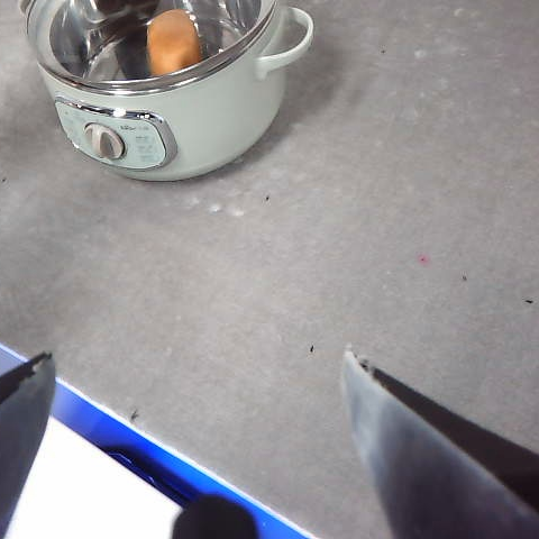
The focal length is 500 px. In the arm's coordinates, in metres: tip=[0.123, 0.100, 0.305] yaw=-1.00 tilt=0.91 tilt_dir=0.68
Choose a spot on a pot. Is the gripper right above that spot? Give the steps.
Pot: pixel (180, 124)
Going straight down, the gripper lands at: (251, 497)
Gap right in the image: about -0.050 m
Gap up in the image: about 0.290 m
Image right, in the arm's axes = (cos(yaw), sin(yaw)) = (cos(-1.00), sin(-1.00)) = (0.540, -0.841)
Image up, in the arm's axes = (-sin(yaw), cos(yaw)) = (0.841, 0.540)
Move = gap right * image right + gap up * image up = -0.050 * (0.540, -0.841) + 0.290 * (0.841, 0.540) = (0.217, 0.199) m
New position = tip + move = (0.123, 0.100) + (0.217, 0.199) = (0.340, 0.299) m
Length of the move = sqrt(0.217^2 + 0.199^2) = 0.294 m
Lined up (within 0.02 m)? 0.294 >= 0.02, so no
